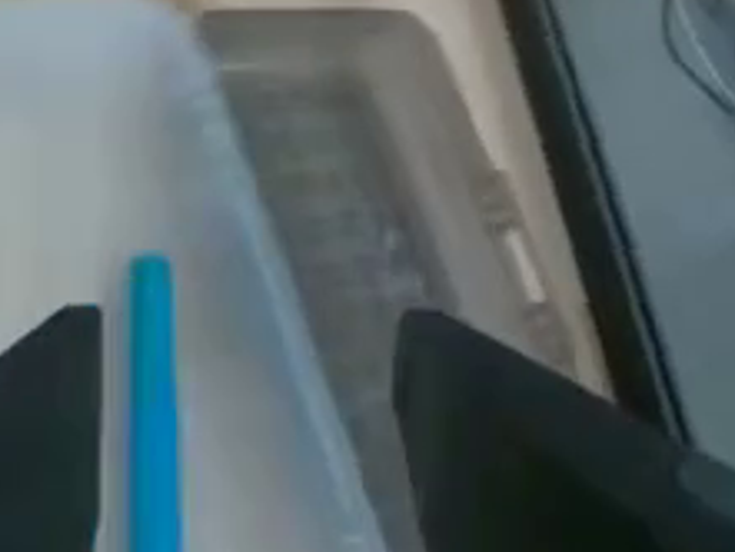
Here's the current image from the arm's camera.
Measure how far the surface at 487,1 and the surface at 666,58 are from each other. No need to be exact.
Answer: 251 cm
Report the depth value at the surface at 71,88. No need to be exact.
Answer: 32 cm
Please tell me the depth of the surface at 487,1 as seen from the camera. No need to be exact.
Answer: 54 cm
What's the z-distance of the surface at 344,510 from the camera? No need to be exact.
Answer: 31 cm
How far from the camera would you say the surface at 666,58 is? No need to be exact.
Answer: 292 cm
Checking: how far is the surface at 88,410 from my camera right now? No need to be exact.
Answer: 9 cm
